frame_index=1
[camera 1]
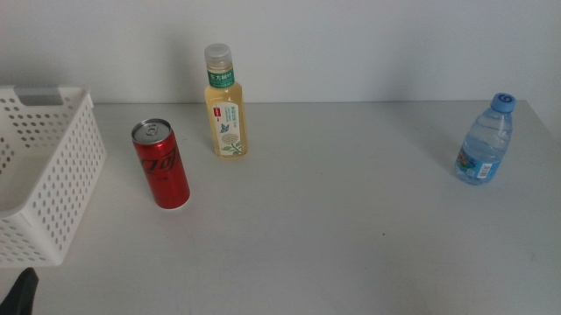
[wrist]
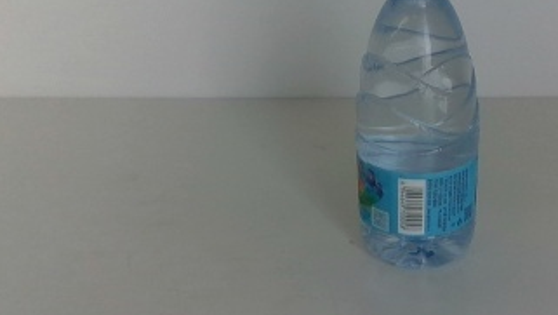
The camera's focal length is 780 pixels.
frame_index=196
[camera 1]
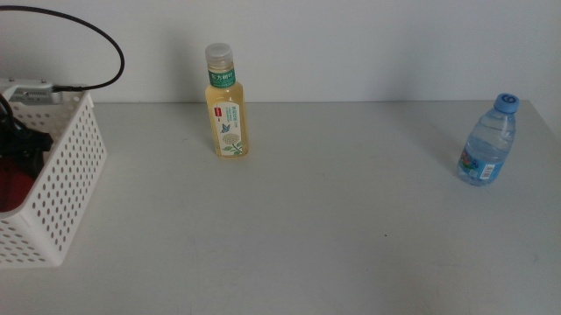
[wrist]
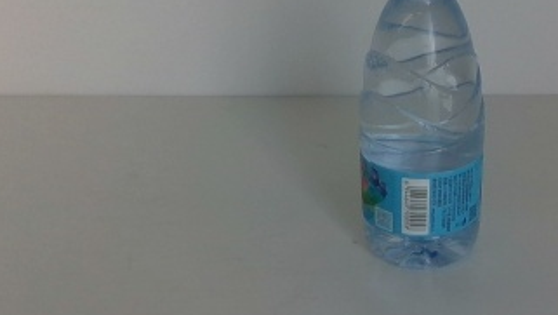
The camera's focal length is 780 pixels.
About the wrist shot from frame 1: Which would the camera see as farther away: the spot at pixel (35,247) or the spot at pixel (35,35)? The spot at pixel (35,35).
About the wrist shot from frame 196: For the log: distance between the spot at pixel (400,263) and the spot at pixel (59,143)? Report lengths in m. Approx. 0.298 metres.
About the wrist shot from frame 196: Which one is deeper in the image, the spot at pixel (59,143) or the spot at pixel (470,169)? The spot at pixel (59,143).
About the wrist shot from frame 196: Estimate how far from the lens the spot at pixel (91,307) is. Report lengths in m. Approx. 0.405 metres.
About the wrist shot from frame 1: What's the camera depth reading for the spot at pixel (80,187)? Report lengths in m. Approx. 0.530 metres.
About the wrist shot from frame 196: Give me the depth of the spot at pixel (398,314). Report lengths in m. Approx. 0.380 metres.
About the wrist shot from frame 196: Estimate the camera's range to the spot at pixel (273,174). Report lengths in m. Approx. 0.524 metres.
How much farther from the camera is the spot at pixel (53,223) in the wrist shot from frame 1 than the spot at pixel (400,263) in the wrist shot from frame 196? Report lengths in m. 0.081 metres.
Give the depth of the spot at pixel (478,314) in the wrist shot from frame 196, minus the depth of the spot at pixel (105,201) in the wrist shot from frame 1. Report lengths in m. -0.135 metres.
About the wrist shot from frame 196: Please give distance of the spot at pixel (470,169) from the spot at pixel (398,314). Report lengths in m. Approx. 0.079 metres.
